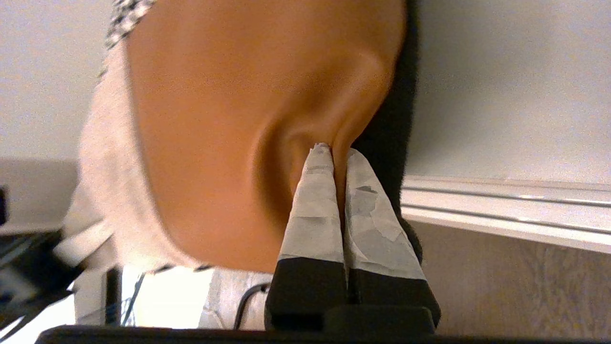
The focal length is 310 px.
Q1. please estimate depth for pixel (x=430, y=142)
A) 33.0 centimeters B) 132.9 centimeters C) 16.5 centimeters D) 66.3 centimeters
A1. D

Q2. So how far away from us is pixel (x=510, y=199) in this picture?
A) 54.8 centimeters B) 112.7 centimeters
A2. A

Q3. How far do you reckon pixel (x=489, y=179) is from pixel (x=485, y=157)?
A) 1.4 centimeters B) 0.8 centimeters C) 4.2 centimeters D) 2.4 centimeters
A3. C

